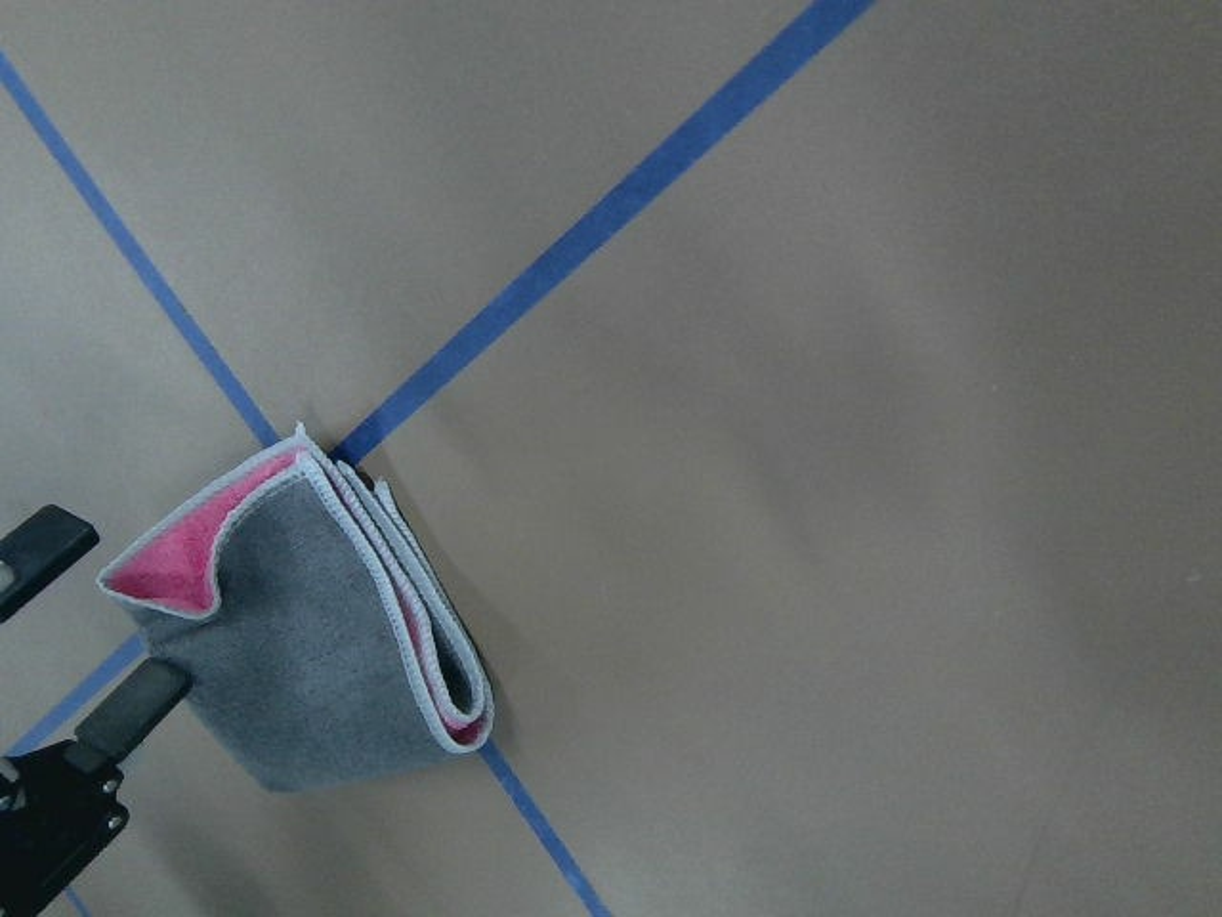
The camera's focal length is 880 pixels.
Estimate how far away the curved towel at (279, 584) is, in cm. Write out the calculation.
True size: about 13.4 cm
Endpoints: (208, 486), (411, 768)
Size in the image = sqrt((411 - 208)^2 + (768 - 486)^2) = 347 px
Distance = focal length * true size / size in the image = 880 * 13.4 / 347 = 34.0 cm
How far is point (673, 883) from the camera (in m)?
0.324
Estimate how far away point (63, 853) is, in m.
0.305
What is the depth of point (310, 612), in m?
0.330
